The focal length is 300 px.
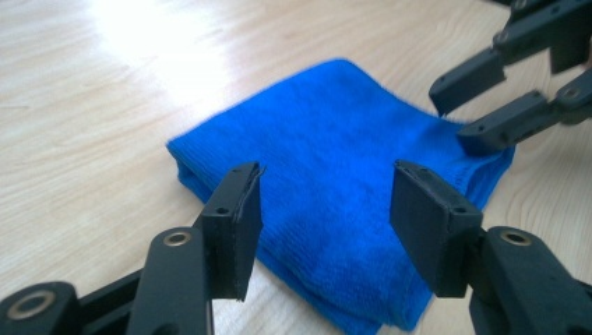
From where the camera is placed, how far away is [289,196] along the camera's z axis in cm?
15.3

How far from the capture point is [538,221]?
181 mm

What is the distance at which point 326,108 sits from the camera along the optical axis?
0.653 feet

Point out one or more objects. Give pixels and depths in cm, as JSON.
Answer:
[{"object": "cloth", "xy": [335, 173], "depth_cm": 17.1}]

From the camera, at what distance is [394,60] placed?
28.6 cm

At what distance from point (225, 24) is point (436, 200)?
0.968ft

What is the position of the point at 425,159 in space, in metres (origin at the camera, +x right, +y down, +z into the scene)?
(0.080, -0.005, 0.187)

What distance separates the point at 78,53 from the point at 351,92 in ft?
0.752

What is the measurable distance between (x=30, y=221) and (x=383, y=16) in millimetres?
365

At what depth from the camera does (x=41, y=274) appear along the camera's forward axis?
13.9 centimetres

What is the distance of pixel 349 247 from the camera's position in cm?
14.1

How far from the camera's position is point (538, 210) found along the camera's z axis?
0.611 feet

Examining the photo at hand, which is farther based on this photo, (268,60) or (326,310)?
(268,60)

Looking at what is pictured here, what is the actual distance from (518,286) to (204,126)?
0.150 m

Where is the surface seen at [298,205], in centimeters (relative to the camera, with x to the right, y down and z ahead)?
(0.1, 1.9, 15.0)

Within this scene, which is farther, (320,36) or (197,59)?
(320,36)

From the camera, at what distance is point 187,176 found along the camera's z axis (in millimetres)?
171
